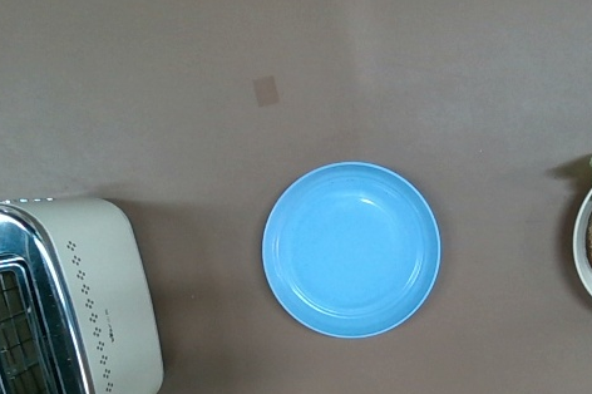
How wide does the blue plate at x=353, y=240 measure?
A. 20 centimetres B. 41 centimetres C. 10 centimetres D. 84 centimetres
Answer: A
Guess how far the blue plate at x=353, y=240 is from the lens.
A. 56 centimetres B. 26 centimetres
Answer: A
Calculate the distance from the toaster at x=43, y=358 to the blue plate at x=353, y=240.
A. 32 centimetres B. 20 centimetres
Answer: A
